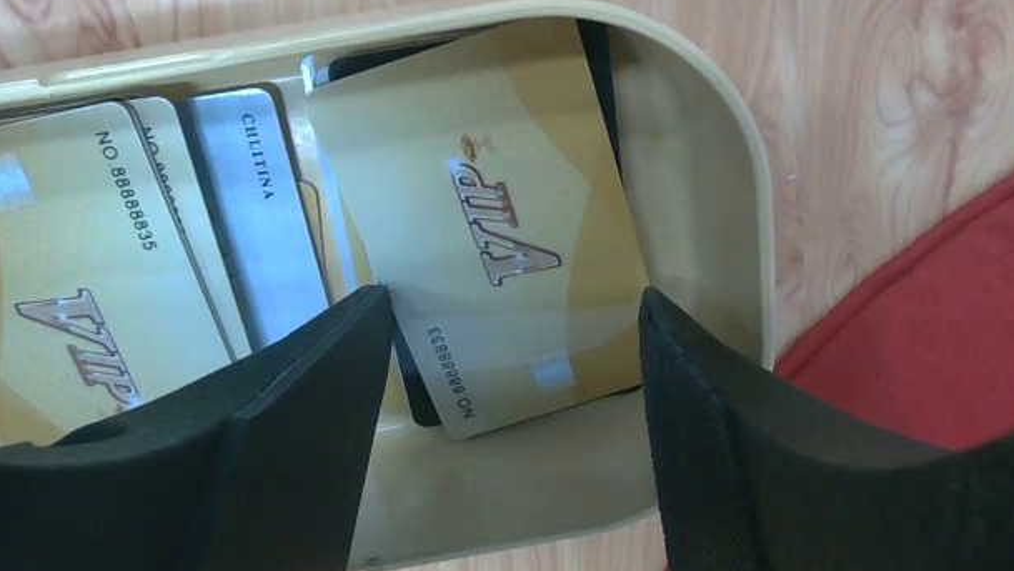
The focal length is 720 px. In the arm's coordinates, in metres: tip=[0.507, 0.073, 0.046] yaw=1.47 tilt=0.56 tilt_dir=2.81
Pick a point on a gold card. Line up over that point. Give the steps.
Gold card: pixel (462, 130)
Going straight down, the gripper lands at: (505, 294)
Gap right in the picture ≈ -0.009 m
Gap up in the picture ≈ 0.035 m
Picture right, in the arm's axes = (cos(yaw), sin(yaw)) = (cos(1.47), sin(1.47)) = (0.101, 0.995)
Picture up, in the arm's axes = (-sin(yaw), cos(yaw)) = (-0.995, 0.101)
Move = gap right · picture right + gap up · picture up = -0.009 · (0.101, 0.995) + 0.035 · (-0.995, 0.101) = (-0.036, -0.005) m
Target = tip + move = (0.507, 0.073) + (-0.036, -0.005) = (0.471, 0.068) m
Distance to move = √((-0.036)² + (-0.005)²) = 0.036 m
Lined up to begin with (within 0.02 m)? 0.036 ≥ 0.02, so no
